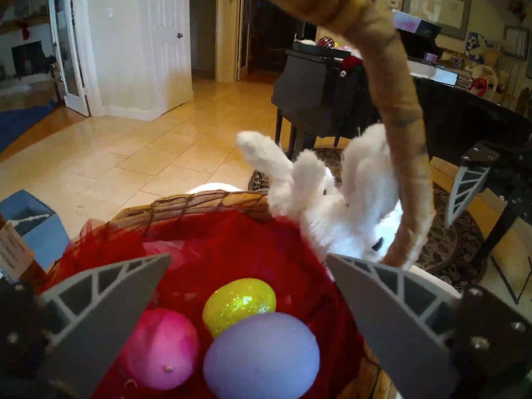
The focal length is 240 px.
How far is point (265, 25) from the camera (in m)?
3.984
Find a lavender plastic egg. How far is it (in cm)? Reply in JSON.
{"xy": [261, 359], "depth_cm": 8.9}
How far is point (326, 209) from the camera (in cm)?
14.9
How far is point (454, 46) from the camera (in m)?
2.015
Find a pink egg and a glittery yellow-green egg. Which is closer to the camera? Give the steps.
Pink egg: at (162, 347), depth ≈ 10.2 cm
Glittery yellow-green egg: at (240, 303), depth ≈ 12.3 cm
Compare the depths: 10.2 < 12.3
Closer: pink egg
